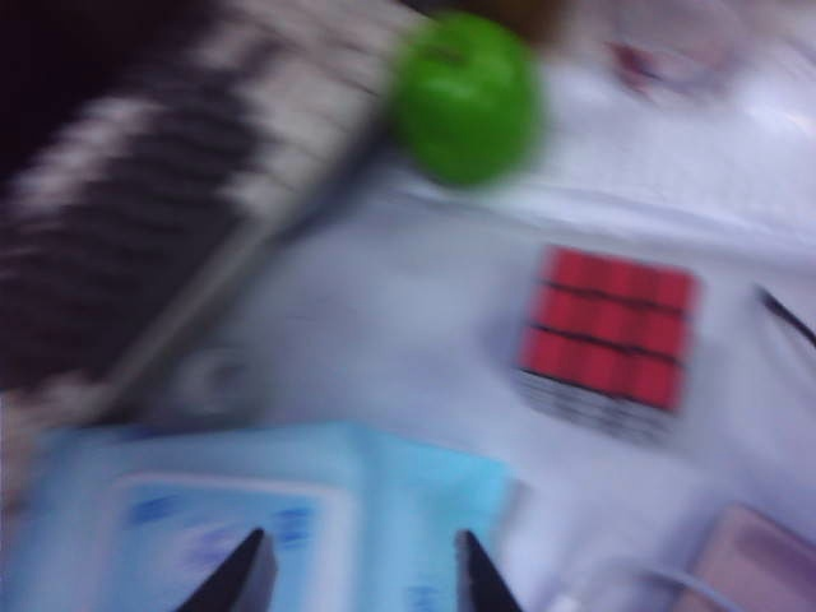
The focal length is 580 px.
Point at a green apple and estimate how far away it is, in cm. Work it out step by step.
Location: (466, 107)
Opposite edges: (392, 98), (538, 98)
Span in the image = 538 - 392 = 146 px
Physical span ≈ 7.3 cm
Distance = focal length · physical span / span in the image = 580 · 7.3 / 146 = 29.0 cm
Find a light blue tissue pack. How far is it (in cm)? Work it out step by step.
Location: (137, 513)
Opposite edges: (27, 517), (497, 517)
Span in the image = 497 - 27 = 470 px
Physical span ≈ 21.0 cm
Distance = focal length · physical span / span in the image = 580 · 21.0 / 470 = 25.9 cm
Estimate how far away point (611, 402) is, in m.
0.219
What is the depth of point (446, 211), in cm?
32.9
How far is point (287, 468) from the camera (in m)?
0.249
